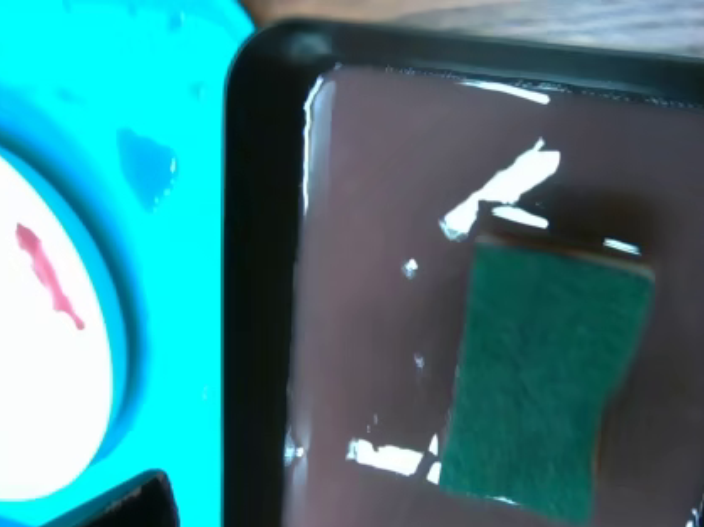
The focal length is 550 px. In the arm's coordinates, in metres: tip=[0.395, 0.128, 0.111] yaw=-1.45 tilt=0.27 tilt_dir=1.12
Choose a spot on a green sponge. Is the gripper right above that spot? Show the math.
Green sponge: pixel (558, 310)
Where the gripper would land: (499, 330)
Gap right in the image ≈ 0.018 m
Gap up in the image ≈ 0.009 m
Image right, in the arm's axes = (cos(yaw), sin(yaw)) = (cos(-1.45), sin(-1.45)) = (0.121, -0.993)
Image up, in the arm's axes = (-sin(yaw), cos(yaw)) = (0.993, 0.121)
Move = gap right × image right + gap up × image up = 0.018 × (0.121, -0.993) + 0.009 × (0.993, 0.121) = (0.011, -0.017) m
Target = tip + move = (0.395, 0.128) + (0.011, -0.017) = (0.406, 0.111) m
Distance to move = √(0.011² + (-0.017)²) = 0.02025 m
Lined up (within 0.02 m)? 0.02025 ≥ 0.02, so no
